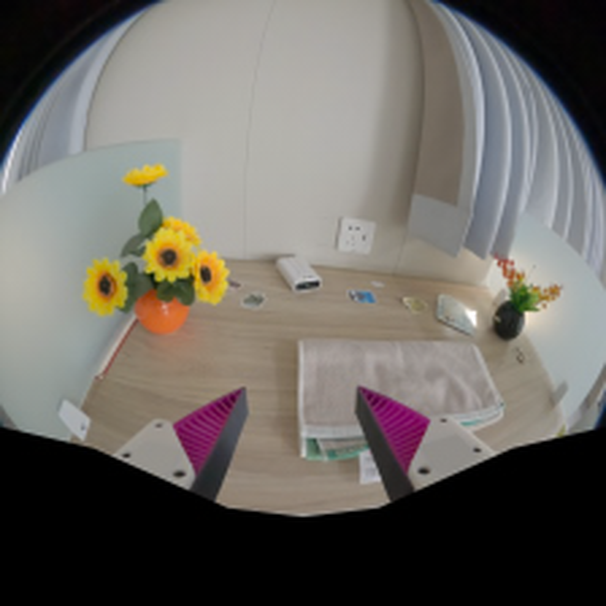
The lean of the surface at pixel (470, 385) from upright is 89 deg.
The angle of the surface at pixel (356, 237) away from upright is 0 deg.
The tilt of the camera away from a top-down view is 53 deg.
